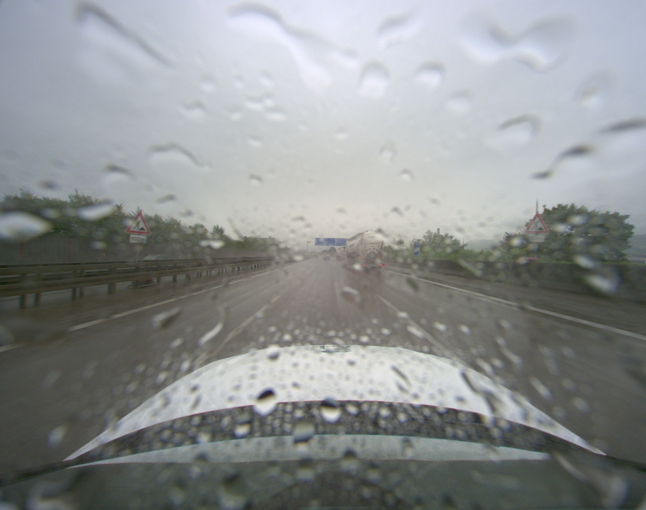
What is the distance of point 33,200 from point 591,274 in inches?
1890

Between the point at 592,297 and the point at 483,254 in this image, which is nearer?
the point at 592,297

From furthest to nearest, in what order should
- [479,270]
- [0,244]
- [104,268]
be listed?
1. [0,244]
2. [479,270]
3. [104,268]

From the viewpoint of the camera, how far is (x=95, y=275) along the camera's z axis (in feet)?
33.2

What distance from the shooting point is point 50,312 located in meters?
6.61

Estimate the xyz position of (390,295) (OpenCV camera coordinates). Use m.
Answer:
(5.42, 3.57, 20.92)

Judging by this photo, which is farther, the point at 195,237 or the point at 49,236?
the point at 49,236

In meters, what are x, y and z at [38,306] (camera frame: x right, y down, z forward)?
(-8.46, 1.54, 7.08)

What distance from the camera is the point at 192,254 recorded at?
470 inches

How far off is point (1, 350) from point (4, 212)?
3132 centimetres

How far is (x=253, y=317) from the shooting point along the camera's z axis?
233 inches

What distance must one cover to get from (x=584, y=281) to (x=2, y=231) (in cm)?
4088

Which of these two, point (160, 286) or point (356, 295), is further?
point (356, 295)

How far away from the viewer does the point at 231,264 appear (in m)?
20.0

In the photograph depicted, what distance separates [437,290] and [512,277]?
50.4 feet

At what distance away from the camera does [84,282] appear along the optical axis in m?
8.15

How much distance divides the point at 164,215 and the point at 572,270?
17681mm

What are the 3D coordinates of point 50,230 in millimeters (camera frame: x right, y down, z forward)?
(-30877, -2522, 26915)

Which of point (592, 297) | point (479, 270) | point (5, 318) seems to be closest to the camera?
point (5, 318)

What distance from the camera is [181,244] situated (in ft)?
38.4

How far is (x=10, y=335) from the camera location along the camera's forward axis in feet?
15.8

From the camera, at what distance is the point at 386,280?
830 inches

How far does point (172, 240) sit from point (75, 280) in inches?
161
